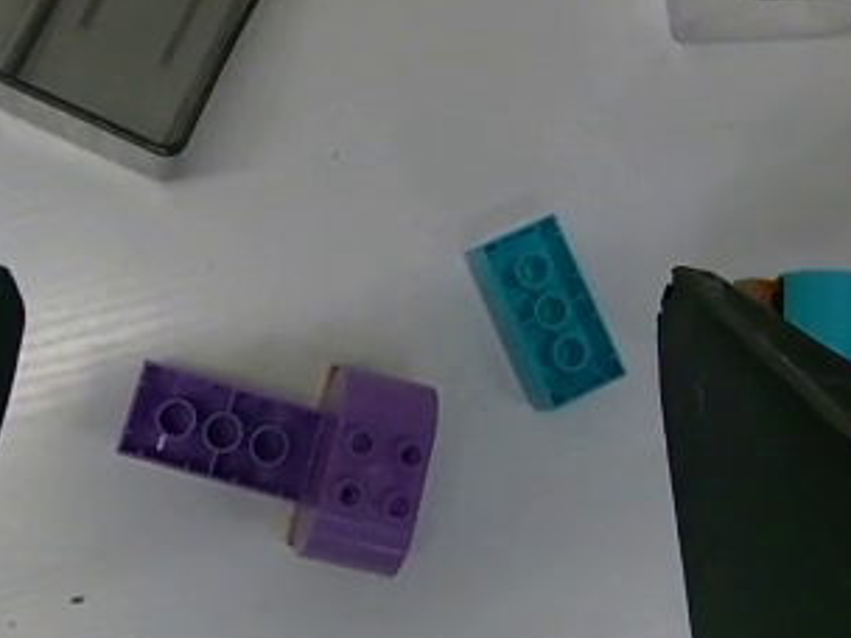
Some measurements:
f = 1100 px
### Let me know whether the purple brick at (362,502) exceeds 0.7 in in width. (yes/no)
yes

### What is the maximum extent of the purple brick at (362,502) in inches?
2.3 in

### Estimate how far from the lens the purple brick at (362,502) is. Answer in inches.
13.3 in

